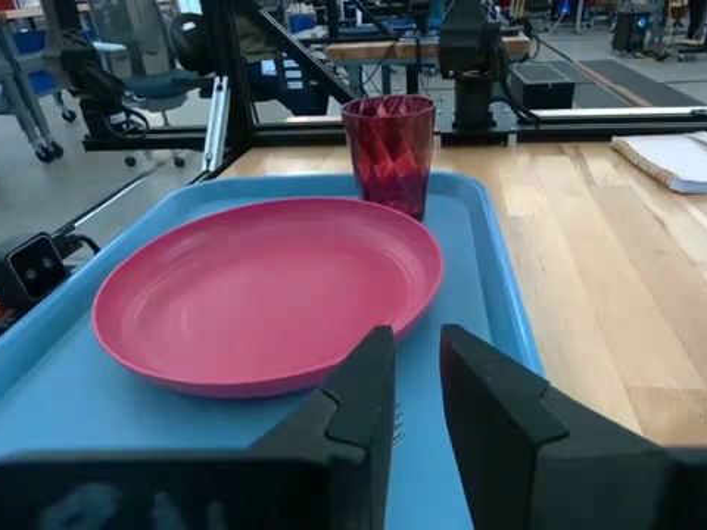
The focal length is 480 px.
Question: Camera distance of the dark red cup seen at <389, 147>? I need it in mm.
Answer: 420 mm

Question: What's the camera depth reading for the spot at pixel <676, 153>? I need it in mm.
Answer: 572 mm

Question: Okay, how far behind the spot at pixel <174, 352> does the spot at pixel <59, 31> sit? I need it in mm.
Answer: 405 mm

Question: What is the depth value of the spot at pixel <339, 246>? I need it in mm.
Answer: 431 mm

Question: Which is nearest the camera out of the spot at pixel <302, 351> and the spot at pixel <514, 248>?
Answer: The spot at pixel <302, 351>

